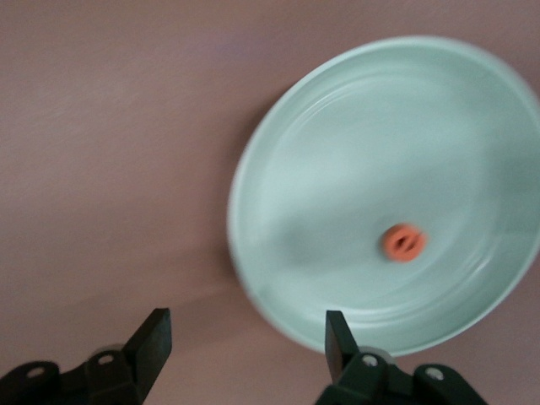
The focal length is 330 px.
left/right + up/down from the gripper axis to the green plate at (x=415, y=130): 4.0 in right and 3.9 in up
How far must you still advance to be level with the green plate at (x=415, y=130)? Approx. 1.9 in
